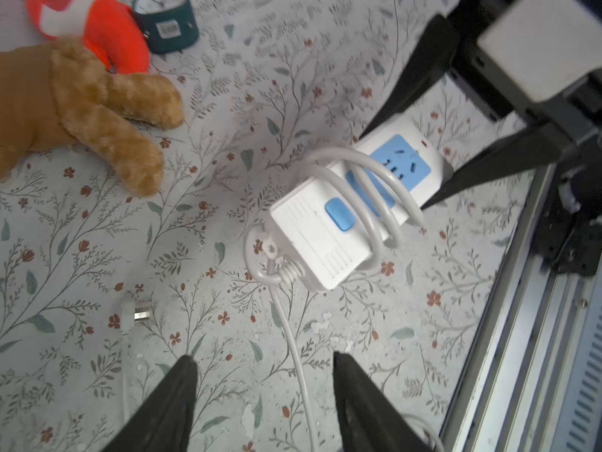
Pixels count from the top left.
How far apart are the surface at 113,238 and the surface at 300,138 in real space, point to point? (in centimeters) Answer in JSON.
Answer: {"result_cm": 28.8}
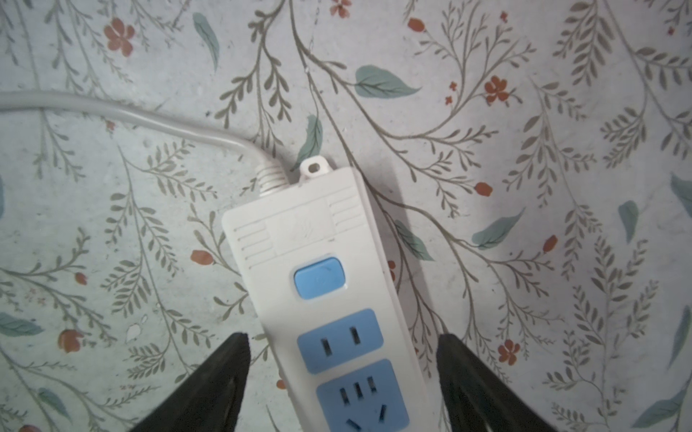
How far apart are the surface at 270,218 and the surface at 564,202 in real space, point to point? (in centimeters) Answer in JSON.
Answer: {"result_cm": 16.1}
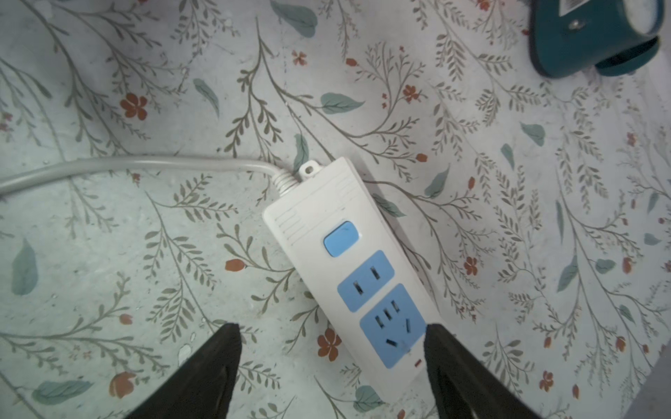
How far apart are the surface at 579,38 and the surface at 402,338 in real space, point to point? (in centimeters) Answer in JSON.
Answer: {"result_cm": 26.8}
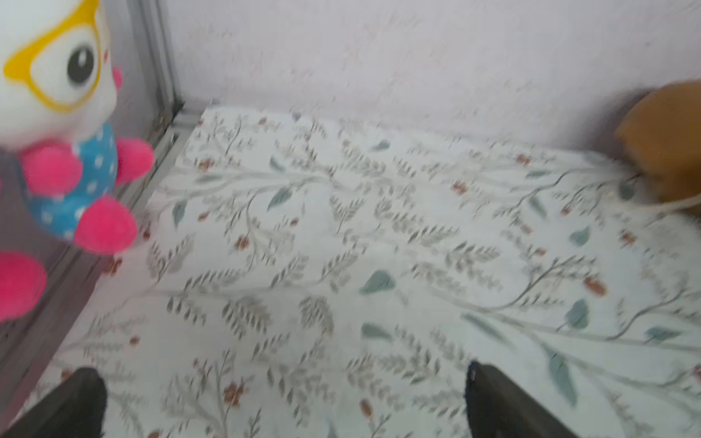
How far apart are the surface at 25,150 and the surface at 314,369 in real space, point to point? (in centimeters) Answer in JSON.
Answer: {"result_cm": 21.6}
